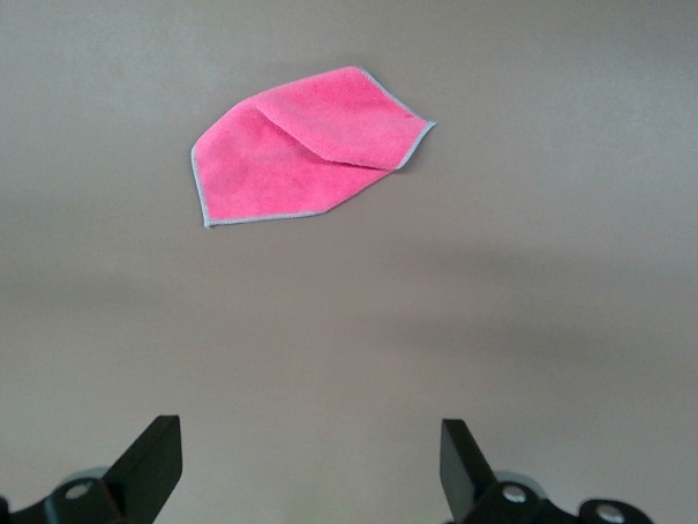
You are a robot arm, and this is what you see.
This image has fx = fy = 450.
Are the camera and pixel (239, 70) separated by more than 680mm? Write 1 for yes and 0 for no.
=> 0
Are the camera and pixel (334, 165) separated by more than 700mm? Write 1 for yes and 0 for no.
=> 0
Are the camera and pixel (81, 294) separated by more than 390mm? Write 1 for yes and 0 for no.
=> 1
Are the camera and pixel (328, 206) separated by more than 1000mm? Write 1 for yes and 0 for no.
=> 0
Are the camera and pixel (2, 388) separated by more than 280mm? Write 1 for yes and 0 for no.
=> 1
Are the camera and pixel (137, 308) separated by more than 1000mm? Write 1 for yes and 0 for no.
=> 0
